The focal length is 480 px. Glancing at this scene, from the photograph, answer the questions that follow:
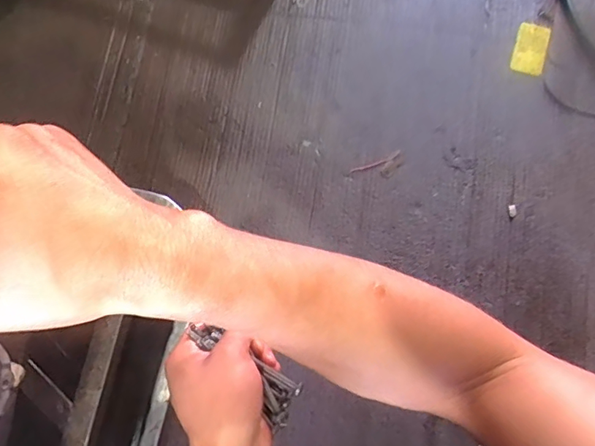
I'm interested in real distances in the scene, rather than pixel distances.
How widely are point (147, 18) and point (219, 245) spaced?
71.6 cm

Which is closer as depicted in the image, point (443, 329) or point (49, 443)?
point (443, 329)

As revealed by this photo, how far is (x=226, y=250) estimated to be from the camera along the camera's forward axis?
0.790 ft

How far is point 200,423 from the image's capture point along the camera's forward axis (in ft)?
1.052

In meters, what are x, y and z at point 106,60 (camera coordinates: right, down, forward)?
(-0.319, -0.272, 0.796)

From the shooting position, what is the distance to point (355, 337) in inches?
11.03

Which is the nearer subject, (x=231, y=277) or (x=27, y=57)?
(x=231, y=277)

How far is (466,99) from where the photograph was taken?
73.9 cm

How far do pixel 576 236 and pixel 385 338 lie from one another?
0.548 metres

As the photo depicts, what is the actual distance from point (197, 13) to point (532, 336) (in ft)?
2.457

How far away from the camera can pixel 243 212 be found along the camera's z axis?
735 millimetres

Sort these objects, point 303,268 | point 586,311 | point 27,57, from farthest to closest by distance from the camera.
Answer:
point 27,57
point 586,311
point 303,268

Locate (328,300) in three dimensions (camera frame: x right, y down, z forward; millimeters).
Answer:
(17, 43, 264)

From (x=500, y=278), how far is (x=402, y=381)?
0.458 meters

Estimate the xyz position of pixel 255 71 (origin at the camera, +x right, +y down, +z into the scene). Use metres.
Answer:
(-0.068, -0.249, 0.782)

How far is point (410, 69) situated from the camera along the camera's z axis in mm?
781

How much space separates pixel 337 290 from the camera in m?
0.273

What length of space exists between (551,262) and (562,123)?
0.692 ft

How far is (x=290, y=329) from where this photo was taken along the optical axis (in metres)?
0.259

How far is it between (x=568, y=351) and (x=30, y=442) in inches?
28.05

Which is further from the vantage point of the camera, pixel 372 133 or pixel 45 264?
pixel 372 133

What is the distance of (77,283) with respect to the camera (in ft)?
0.667

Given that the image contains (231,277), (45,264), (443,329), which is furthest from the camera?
(443,329)
